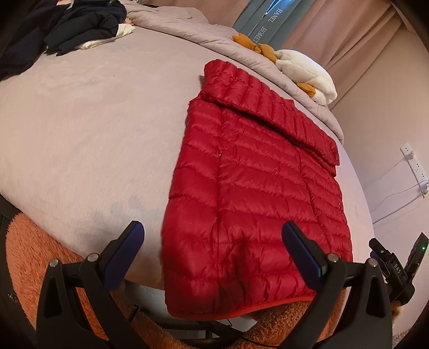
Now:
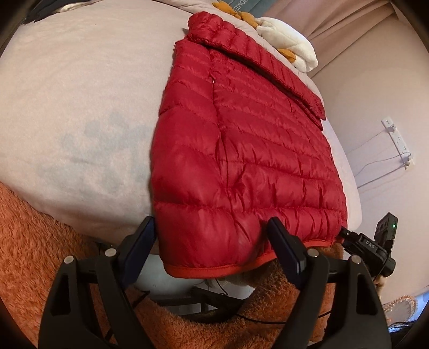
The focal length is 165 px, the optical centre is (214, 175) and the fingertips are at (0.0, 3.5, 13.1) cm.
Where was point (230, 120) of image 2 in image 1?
[227, 202]
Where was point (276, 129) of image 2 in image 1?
[273, 201]
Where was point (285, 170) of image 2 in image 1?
[273, 243]
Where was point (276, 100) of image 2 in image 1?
[282, 161]
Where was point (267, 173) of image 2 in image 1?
[253, 249]
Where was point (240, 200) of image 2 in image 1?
[225, 272]
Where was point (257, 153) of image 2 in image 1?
[246, 233]
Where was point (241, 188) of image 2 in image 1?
[227, 263]
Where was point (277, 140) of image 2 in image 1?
[272, 213]
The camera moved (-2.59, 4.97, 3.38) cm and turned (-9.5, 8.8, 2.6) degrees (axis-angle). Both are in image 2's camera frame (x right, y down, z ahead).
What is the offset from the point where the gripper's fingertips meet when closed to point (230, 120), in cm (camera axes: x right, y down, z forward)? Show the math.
Same point in image 1: (227, 202)
Lens distortion: small
Without the rotation = (227, 202) rotated by (9.5, -8.8, -2.6) degrees = (202, 174)
Disparity in y = 174 - 120 = 54 px
Pixels from centre = 174 - 175 = -1 px
Depth = (focal length * move down - pixels from centre * move ahead) / disparity = (165 * 4.97 - (-1) * 3.38) / 54 = (820.05 - (-3.38)) / 54 = 823.43 / 54 = 15.2 cm
Right of the camera = (x - centre x) * depth / focal length = (230 - 214) * 15.2 / 165 = 1.5 cm
Down from the camera = (y - centre y) * depth / focal length = (120 - 175) * 15.2 / 165 = -5.1 cm
Offset = (right, down, depth) - fingertips = (1.5, -5.1, 15.2) - (0.0, 3.5, 13.1) = (1.5, -8.6, 2.1) cm
Would the fingertips close on that exact spot? no
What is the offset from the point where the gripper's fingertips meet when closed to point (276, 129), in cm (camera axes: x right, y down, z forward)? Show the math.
Same point in image 1: (273, 201)
Lens distortion: too large to triangulate
Depth by eye ~ 17.9 cm
Right of the camera ~ 7.3 cm
Down from the camera ~ -5.4 cm
Offset = (right, down, depth) - fingertips = (7.3, -5.4, 17.9) - (0.0, 3.5, 13.1) = (7.3, -8.9, 4.8) cm
Would the fingertips close on that exact spot? no
